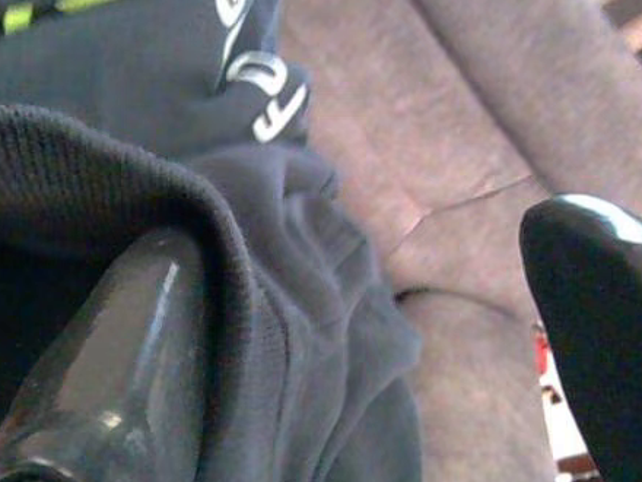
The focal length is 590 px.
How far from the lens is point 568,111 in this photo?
943mm

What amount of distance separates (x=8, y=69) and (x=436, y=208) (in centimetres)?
89.2

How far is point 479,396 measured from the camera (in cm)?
84.6

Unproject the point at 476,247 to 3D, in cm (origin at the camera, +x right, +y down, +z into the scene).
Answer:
(25.1, 1.0, 98.8)

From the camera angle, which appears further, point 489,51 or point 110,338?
point 489,51

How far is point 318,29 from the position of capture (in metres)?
0.867

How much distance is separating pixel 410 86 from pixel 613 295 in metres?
0.866

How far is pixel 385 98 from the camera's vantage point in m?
0.901

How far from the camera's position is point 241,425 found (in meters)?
0.084

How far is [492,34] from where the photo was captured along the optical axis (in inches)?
35.47

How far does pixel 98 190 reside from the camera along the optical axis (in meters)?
0.082

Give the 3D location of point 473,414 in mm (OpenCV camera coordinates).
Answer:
(204, 232, 815)

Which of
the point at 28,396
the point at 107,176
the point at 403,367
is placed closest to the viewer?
the point at 28,396

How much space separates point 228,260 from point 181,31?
0.280ft

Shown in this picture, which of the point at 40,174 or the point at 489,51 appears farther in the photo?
the point at 489,51

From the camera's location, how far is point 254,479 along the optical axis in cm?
9.1

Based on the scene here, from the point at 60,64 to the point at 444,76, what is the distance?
869mm

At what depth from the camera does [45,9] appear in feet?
0.365

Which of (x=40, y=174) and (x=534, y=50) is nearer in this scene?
(x=40, y=174)

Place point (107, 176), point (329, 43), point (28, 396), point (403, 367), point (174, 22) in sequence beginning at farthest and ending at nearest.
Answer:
point (329, 43)
point (403, 367)
point (174, 22)
point (107, 176)
point (28, 396)

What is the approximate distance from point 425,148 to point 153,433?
90.3cm

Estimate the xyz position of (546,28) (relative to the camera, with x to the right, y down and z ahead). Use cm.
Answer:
(33.4, -31.6, 90.5)

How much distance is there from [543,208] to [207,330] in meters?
0.058
